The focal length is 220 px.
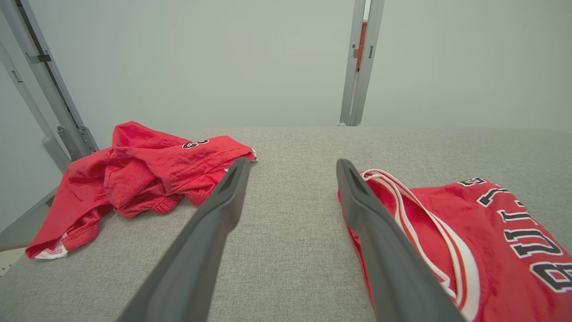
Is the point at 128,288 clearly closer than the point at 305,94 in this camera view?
Yes

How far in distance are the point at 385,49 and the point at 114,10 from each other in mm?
816

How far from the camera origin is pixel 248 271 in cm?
21.3

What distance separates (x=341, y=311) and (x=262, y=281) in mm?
75

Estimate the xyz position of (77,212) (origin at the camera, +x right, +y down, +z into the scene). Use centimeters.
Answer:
(-25.4, 7.2, 25.5)

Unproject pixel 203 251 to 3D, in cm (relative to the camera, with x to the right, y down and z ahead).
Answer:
(-2.4, 2.9, 6.3)

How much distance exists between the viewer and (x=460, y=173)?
0.33m

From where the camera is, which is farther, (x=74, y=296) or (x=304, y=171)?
(x=304, y=171)

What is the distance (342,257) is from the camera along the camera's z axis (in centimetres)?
22.1

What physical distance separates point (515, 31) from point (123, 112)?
1.32m

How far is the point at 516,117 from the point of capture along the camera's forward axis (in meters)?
0.76

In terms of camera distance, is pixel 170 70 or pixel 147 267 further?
pixel 170 70

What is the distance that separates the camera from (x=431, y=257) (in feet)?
0.61

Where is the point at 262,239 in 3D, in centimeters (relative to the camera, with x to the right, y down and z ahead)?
(-2.5, 9.5, 23.9)

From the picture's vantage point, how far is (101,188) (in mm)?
272

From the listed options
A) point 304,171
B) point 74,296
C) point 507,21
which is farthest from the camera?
point 507,21

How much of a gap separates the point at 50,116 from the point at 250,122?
709 mm

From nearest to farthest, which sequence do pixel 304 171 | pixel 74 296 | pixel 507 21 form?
pixel 74 296 → pixel 304 171 → pixel 507 21

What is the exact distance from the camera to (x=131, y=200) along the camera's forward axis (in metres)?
0.26

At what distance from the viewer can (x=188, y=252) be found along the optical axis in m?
0.06

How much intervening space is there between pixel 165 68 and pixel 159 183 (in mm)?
590

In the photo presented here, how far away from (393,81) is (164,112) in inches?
31.49

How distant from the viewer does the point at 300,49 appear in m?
0.67
